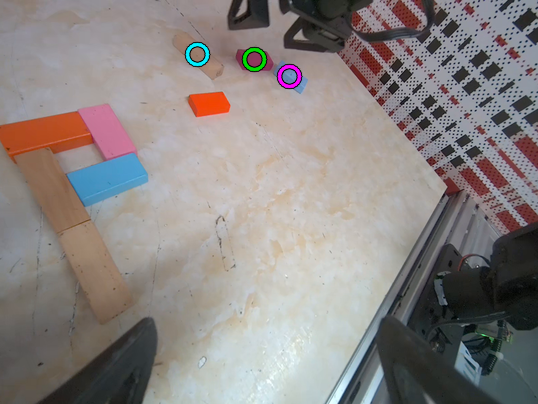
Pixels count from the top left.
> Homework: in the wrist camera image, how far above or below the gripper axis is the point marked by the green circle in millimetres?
113 mm up
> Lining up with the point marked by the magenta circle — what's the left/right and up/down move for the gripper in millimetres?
41 mm right; 89 mm up
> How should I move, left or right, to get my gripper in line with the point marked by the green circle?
Left
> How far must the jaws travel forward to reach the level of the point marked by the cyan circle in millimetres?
About 324 mm
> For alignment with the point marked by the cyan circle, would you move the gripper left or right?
Left
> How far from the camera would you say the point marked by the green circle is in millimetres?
About 385 mm
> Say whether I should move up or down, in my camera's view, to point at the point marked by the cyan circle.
Up
